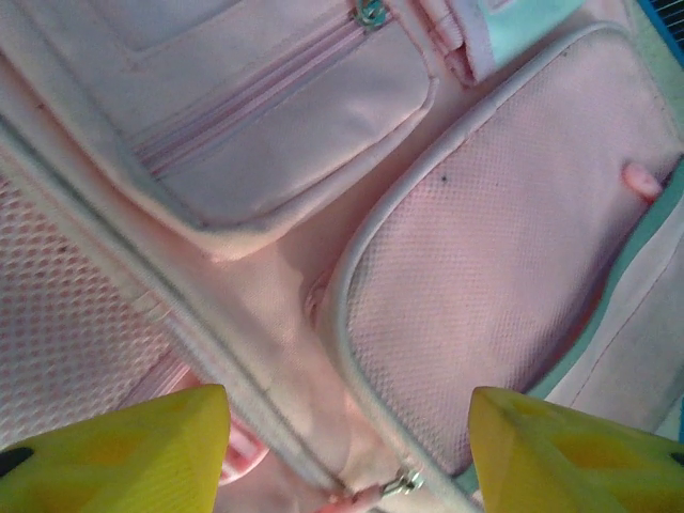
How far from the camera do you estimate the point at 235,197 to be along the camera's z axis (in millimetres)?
114

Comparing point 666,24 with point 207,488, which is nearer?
point 207,488

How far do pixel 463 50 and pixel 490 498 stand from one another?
15.7cm

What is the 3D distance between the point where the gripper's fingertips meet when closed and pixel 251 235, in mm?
53

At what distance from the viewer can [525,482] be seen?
0.066 m

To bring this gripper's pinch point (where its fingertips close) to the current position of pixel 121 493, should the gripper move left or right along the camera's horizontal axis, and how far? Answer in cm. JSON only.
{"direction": "left", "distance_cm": 3.0}

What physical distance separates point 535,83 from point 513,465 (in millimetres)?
162

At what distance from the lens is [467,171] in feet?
0.508

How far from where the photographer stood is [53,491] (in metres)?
0.059

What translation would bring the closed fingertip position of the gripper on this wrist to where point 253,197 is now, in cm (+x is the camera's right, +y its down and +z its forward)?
(-2.6, -5.1, 2.3)

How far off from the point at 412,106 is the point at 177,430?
0.403 ft

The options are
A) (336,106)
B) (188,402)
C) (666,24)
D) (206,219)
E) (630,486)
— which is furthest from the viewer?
(666,24)

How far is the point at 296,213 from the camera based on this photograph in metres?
0.122

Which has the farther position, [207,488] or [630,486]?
[207,488]

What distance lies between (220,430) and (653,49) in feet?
1.977

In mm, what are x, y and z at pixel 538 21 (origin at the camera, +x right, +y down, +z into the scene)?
(85, -102, 179)

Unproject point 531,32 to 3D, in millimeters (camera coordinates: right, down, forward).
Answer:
(82, -97, 178)

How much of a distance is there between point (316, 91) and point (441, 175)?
0.053m

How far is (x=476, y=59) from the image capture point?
0.164m

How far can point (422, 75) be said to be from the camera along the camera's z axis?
0.491ft

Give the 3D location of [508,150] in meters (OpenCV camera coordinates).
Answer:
(0.067, -0.043, 0.167)

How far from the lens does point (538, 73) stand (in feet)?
0.582

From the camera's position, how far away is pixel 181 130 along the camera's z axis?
0.111m

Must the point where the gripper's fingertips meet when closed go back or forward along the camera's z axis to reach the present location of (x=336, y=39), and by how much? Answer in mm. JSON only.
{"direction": "forward", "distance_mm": 44}

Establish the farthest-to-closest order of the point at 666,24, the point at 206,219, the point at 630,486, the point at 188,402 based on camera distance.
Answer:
the point at 666,24, the point at 206,219, the point at 188,402, the point at 630,486

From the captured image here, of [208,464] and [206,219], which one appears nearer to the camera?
[208,464]

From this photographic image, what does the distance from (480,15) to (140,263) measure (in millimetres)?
155
